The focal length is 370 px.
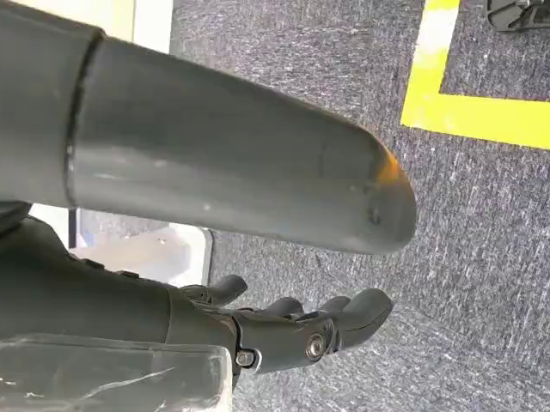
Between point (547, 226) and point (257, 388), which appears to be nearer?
point (547, 226)

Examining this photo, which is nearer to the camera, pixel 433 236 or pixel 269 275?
pixel 433 236

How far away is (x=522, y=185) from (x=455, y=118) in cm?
14.7

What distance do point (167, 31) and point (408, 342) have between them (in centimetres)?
128.6

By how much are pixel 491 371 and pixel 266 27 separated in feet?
2.898

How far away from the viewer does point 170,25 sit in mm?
1352

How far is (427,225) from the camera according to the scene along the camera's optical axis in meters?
0.643

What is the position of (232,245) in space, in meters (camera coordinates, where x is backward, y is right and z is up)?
(-1.129, -0.128, -0.121)

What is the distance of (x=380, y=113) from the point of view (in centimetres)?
70.4

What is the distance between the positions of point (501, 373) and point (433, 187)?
31.2 centimetres

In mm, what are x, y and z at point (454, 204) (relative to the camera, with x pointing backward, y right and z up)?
(-604, 296, 2)

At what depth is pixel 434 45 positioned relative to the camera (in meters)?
0.612

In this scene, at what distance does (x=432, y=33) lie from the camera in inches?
24.17

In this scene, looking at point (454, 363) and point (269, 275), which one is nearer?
point (454, 363)

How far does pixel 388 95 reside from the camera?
688 mm

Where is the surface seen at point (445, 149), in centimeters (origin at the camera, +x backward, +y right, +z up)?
(-60.8, 28.3, 9.3)

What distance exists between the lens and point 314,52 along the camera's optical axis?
82.4 centimetres

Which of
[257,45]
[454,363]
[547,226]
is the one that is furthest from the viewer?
[257,45]

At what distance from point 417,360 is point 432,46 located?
0.559 metres

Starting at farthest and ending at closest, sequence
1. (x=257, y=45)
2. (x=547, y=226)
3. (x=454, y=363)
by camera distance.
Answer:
(x=257, y=45) > (x=454, y=363) > (x=547, y=226)

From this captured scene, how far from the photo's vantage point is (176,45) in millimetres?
1310

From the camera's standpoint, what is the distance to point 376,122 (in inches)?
28.02

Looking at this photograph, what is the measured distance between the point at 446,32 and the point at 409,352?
568 mm
